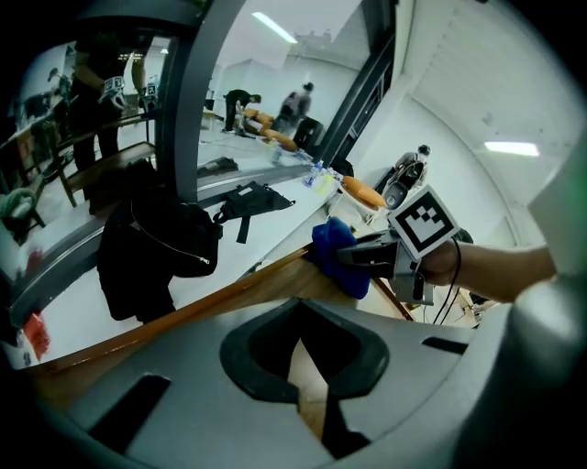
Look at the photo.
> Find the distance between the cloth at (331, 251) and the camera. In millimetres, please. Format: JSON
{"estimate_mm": 242}
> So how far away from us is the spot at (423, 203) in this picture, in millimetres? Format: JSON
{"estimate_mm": 121}
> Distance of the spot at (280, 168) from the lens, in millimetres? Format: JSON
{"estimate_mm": 1120}
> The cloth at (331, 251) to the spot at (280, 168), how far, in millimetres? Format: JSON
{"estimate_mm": 1078}
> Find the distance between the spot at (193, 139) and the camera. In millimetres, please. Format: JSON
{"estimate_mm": 294}
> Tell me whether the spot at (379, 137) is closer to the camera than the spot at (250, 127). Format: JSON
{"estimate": true}
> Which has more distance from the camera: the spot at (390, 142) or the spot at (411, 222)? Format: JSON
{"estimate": "spot at (390, 142)"}
